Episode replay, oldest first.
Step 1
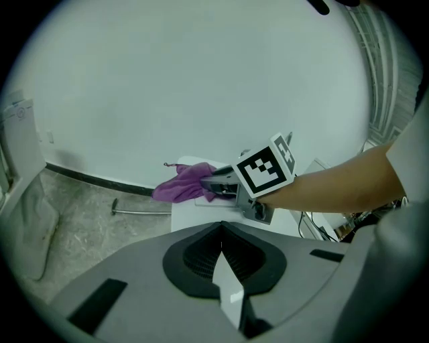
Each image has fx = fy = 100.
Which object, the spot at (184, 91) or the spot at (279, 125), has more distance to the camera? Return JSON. {"estimate": "spot at (279, 125)"}
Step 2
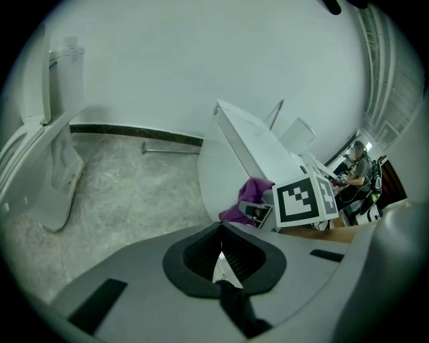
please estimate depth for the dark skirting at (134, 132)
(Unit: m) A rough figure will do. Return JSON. {"estimate_m": 0.72}
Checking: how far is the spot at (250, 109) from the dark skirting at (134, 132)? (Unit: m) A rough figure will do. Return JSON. {"estimate_m": 1.07}
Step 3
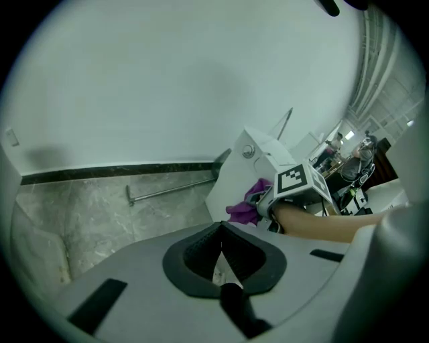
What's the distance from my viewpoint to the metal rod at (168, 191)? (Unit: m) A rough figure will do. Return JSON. {"estimate_m": 0.60}
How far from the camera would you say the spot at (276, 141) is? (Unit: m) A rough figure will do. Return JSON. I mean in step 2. {"estimate_m": 0.54}
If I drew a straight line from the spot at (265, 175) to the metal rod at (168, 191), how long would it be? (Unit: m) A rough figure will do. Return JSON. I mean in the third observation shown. {"estimate_m": 0.56}
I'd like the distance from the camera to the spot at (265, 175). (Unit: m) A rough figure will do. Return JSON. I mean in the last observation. {"estimate_m": 0.29}
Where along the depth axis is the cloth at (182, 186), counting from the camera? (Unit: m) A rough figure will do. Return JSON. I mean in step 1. {"estimate_m": 0.23}
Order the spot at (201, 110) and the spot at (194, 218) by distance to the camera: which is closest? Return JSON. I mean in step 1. {"estimate": "spot at (194, 218)"}
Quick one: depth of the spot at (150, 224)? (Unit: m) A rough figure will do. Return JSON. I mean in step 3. {"estimate_m": 0.44}
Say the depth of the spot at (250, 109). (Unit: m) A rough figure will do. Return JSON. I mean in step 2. {"estimate_m": 0.84}
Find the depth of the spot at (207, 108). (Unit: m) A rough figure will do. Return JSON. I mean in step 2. {"estimate_m": 0.77}
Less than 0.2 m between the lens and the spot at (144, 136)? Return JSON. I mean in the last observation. {"estimate": false}
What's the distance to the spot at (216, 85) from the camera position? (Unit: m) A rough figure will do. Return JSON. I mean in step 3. {"estimate_m": 0.38}
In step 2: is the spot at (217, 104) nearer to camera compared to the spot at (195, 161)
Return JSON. {"estimate": true}
